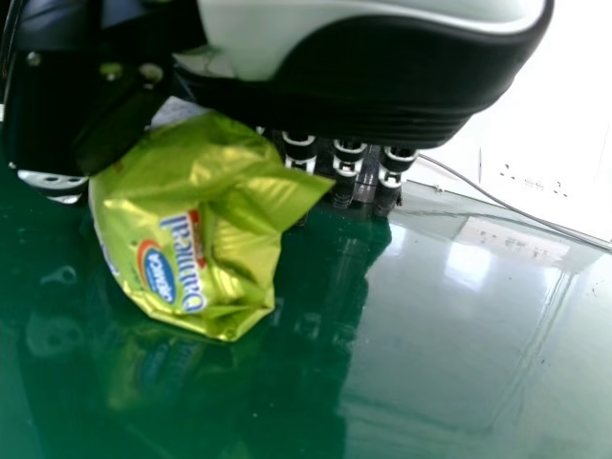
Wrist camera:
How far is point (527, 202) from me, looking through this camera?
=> It's roughly 57.8 cm from the lens.
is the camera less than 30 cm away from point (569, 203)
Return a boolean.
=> False
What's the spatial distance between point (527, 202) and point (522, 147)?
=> Just about 9.7 cm.
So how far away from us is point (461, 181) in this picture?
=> Estimated at 57.8 cm.
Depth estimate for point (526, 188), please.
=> Estimated at 57.3 cm.
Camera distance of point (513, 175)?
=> The depth is 57.1 cm.
